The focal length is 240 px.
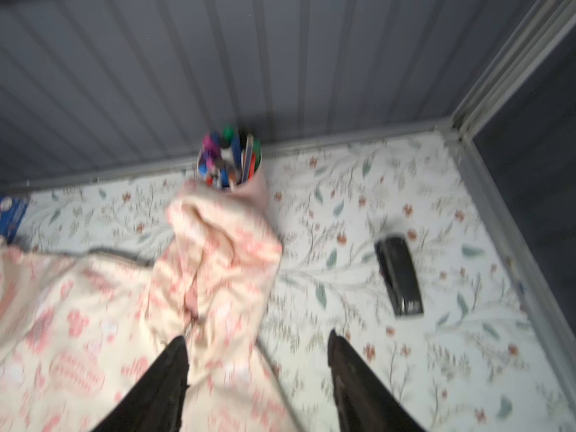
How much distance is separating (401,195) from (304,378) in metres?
0.324

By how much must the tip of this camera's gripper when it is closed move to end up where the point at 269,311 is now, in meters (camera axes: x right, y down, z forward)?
(-0.021, 0.087, 0.280)

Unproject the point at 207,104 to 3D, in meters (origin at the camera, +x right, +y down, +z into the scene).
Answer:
(-0.127, -0.163, 0.367)

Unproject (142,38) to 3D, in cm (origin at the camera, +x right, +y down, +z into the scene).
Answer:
(-17.9, -20.3, 27.8)

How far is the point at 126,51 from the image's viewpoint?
0.288m

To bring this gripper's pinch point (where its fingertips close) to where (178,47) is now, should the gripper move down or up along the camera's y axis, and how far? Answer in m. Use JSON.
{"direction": "up", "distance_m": 0.249}

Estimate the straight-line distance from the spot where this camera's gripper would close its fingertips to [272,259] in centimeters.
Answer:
30.0

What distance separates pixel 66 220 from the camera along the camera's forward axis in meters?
0.442

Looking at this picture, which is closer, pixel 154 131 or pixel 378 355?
pixel 378 355

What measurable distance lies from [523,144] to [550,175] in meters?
0.060

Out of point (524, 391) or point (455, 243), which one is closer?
point (524, 391)

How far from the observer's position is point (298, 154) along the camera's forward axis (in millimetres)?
487

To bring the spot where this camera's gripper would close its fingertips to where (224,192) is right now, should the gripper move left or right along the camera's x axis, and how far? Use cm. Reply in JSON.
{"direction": "left", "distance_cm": 8.1}

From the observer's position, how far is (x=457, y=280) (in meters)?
0.390

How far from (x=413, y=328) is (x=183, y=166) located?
479 millimetres

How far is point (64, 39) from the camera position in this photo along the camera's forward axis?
0.267 metres

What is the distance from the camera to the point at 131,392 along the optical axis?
6.0 centimetres

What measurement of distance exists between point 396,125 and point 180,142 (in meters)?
0.389

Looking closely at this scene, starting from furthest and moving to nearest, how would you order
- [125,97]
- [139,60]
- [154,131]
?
[154,131] → [125,97] → [139,60]

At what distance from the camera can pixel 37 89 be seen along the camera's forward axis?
0.313m

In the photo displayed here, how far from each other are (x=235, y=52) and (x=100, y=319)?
418 millimetres

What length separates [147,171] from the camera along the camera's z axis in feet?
1.595

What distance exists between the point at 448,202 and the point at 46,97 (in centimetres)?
66.2

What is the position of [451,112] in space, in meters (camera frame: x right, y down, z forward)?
(0.268, -0.161, 0.431)

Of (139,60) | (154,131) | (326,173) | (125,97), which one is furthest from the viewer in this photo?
(326,173)

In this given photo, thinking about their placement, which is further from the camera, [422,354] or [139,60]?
[422,354]

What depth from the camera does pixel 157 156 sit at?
1.500ft
